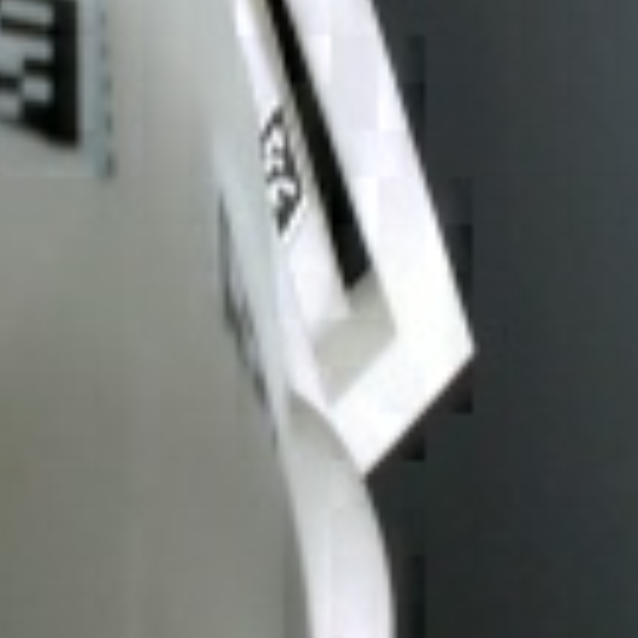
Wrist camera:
the spot at pixel x=575, y=369 range from camera = 37 cm.
depth to the spot at pixel x=558, y=540 = 39 cm.
sensor-to-spot at pixel x=351, y=168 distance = 29 cm.
